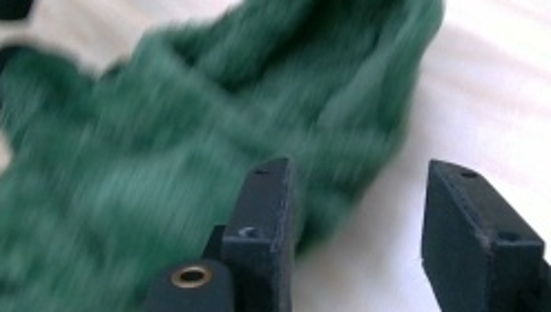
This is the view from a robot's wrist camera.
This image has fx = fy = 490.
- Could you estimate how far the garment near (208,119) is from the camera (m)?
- Approx. 0.147 meters
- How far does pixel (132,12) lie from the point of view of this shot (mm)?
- Approx. 272 millimeters
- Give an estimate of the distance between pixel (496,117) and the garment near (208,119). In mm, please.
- Approx. 124 millimeters
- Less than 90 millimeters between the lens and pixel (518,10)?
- No
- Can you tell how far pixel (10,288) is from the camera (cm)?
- Approx. 16.3 centimeters
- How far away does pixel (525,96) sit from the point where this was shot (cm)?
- Approx. 20.1 centimeters
